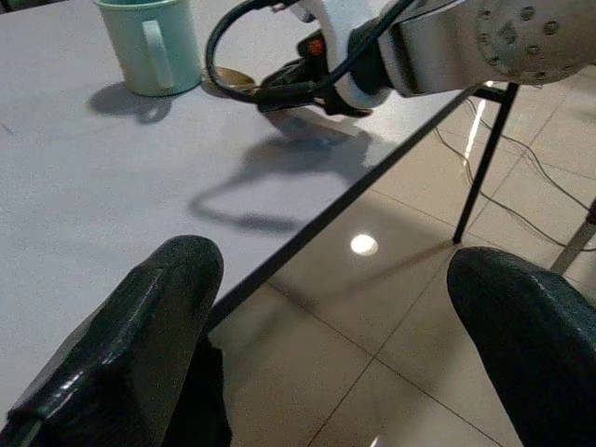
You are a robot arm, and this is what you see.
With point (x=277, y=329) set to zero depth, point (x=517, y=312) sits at -84.7cm.
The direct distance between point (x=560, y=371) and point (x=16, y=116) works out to 41.2cm.
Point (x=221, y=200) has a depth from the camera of 24.5cm.
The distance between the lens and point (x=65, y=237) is 22.2cm.
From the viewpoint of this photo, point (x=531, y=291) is 7.0cm away.
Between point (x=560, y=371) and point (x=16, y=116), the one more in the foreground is point (x=560, y=371).
